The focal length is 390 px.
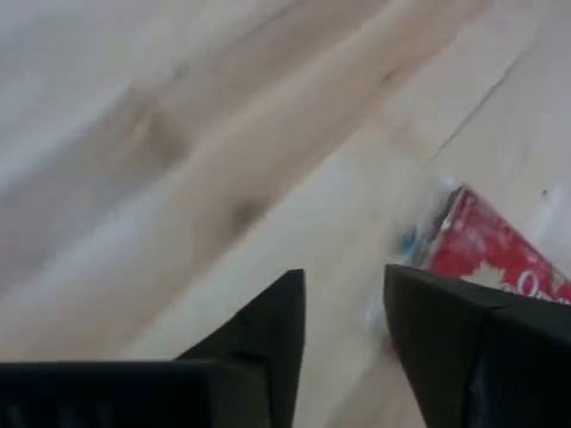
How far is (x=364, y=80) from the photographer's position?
0.231m

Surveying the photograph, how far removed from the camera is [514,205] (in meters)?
0.257

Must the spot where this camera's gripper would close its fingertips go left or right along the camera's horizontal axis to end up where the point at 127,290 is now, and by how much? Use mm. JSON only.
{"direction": "left", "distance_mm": 82}

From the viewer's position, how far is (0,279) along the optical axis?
0.478 ft

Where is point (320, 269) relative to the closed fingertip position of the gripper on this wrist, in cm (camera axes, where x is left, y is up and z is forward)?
(-0.2, -0.9, 9.2)

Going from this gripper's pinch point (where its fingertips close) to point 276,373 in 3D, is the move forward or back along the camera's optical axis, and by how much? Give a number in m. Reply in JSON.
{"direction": "back", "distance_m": 0.040}

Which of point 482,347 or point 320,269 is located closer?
point 482,347

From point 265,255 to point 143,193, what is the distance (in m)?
0.064

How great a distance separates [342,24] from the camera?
0.233 metres

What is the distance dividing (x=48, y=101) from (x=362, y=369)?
0.631 feet

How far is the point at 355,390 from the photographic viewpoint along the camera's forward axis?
194 millimetres

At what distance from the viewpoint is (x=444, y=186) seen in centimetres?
23.7

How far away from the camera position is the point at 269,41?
0.213 metres

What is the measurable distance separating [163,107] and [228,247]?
0.242 ft

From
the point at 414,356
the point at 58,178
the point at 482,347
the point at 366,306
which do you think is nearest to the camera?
the point at 482,347

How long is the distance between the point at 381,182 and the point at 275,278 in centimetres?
8.5

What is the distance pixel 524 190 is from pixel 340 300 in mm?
166

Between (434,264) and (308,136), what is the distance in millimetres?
104

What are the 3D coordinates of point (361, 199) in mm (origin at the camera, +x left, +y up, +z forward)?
(-43, 8, 216)

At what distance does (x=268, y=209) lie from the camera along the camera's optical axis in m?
0.198

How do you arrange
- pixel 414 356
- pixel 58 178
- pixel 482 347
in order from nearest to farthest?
pixel 482 347
pixel 414 356
pixel 58 178

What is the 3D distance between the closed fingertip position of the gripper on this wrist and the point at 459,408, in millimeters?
50

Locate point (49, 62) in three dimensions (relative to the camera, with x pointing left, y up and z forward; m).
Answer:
(0.101, 0.065, 0.171)

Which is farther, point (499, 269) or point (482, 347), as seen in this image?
point (499, 269)

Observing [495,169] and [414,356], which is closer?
[414,356]

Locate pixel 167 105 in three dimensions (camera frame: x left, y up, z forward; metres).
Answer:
(0.056, 0.052, 0.187)

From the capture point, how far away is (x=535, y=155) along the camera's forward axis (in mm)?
276
